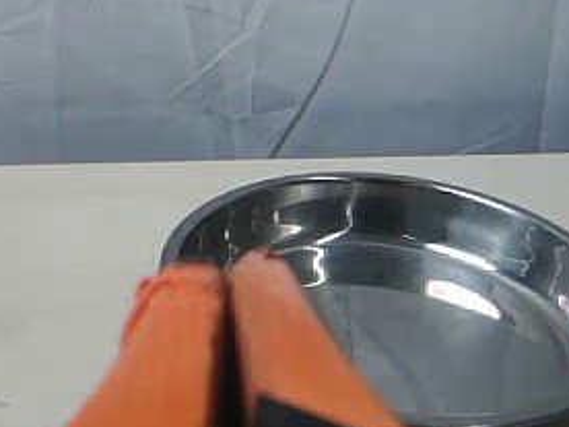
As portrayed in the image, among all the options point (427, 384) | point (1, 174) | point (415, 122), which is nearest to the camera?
point (427, 384)

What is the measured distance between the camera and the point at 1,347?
0.464 meters

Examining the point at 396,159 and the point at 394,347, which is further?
the point at 396,159

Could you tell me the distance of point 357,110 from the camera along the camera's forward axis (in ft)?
2.401

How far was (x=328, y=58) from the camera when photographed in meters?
0.708

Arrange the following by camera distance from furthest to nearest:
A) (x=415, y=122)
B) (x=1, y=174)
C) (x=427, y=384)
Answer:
(x=415, y=122) > (x=1, y=174) > (x=427, y=384)

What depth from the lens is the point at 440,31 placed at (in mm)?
708

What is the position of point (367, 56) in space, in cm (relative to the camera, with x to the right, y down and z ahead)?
(5.9, -11.0, 71.1)

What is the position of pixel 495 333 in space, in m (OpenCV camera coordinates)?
(0.096, 0.053, 0.487)

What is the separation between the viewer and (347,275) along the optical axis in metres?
0.524

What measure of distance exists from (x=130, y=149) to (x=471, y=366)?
347 millimetres

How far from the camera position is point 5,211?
22.85 inches

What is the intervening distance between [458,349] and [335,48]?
0.292 metres

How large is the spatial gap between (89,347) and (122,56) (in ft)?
0.934

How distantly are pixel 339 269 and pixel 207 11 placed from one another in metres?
0.239

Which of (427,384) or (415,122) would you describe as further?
(415,122)

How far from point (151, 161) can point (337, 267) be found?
0.192m

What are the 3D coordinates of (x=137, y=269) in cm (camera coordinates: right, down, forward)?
(-7.6, 2.9, 53.1)

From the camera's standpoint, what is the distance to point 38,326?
1.572ft

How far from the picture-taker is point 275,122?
0.730 metres

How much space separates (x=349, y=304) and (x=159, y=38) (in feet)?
0.893

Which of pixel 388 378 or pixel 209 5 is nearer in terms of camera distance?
pixel 388 378

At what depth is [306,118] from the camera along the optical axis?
2.392 ft
